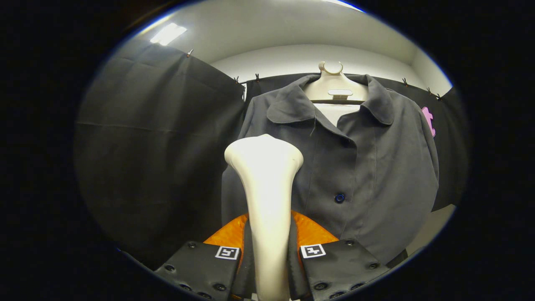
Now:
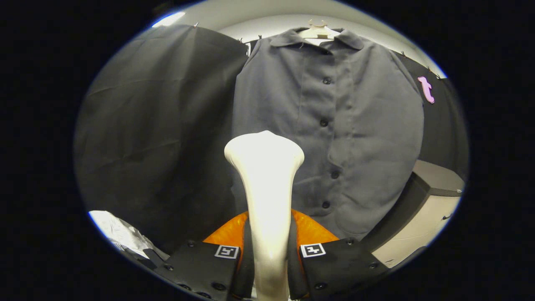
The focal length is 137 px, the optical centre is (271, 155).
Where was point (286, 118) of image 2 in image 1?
hidden
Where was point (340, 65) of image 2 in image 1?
[363, 166]
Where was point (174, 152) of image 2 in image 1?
[163, 213]
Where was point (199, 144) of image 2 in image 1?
[189, 207]
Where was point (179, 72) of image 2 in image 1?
[167, 123]
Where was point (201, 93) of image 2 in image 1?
[190, 151]
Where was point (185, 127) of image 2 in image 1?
[173, 190]
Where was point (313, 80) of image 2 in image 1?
[324, 193]
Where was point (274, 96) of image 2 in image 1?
hidden
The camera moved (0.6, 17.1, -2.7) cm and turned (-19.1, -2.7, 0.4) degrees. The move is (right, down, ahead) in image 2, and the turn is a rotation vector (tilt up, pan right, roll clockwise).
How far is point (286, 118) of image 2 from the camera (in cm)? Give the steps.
In image 1: hidden, so can't triangulate
Estimated depth ≈ 25.3 cm
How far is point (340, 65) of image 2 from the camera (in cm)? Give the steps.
In image 1: (363, 166)
Lens distortion: too large to triangulate
Estimated depth ≈ 19.3 cm
